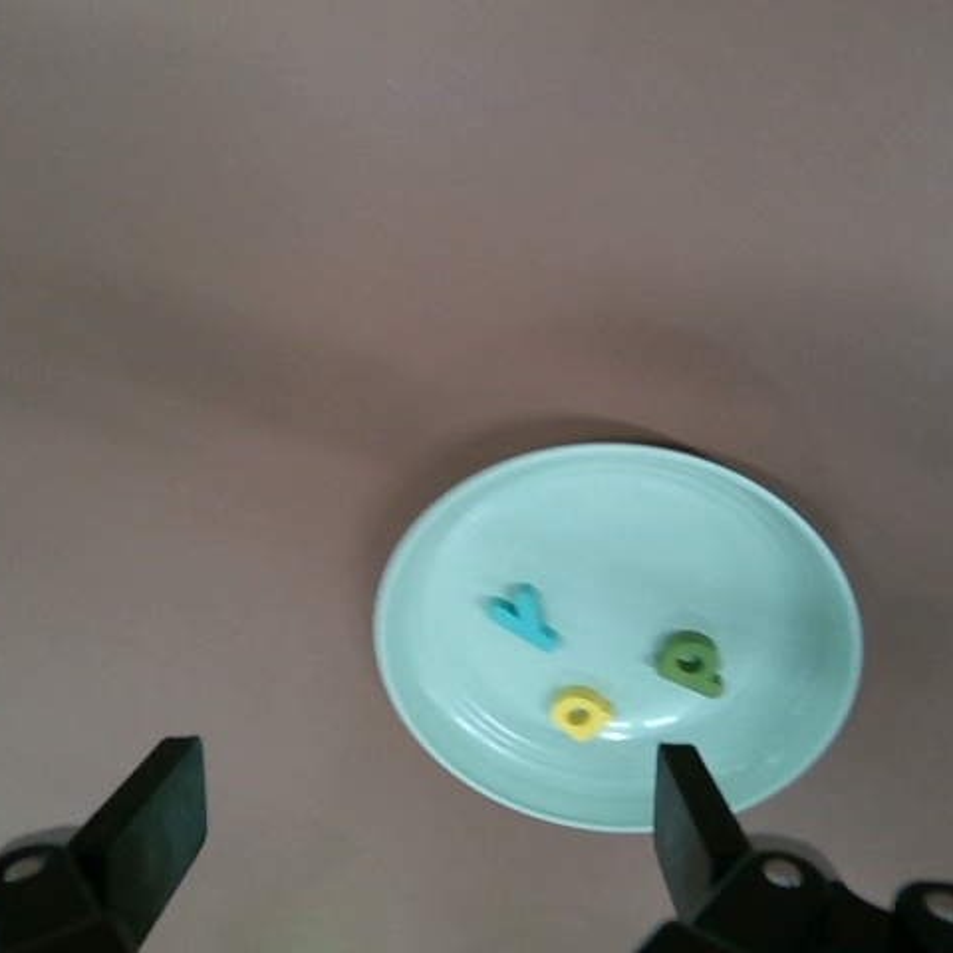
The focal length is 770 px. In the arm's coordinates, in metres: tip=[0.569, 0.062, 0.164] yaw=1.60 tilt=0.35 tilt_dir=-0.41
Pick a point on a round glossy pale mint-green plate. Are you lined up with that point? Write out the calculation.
Round glossy pale mint-green plate: at (644, 544)
Going straight down, the gripper lands at: (514, 472)
Error right in the picture: about 0.053 m
Error up in the picture: about -0.035 m
Picture right, in the arm's axes = (cos(yaw), sin(yaw)) = (cos(1.60), sin(1.60)) = (-0.029, 1.000)
Picture up, in the arm's axes = (-sin(yaw), cos(yaw)) = (-1.000, -0.029)
Move = error right * picture right + error up * picture up = 0.053 * (-0.029, 1.000) + (-0.035) * (-1.000, -0.029) = (0.033, 0.054) m
Target = tip + move = (0.569, 0.062) + (0.033, 0.054) = (0.602, 0.116) m
Length of the move = sqrt(0.033^2 + 0.054^2) = 0.063 m
Lined up (within 0.02 m)? 0.063 >= 0.02, so no
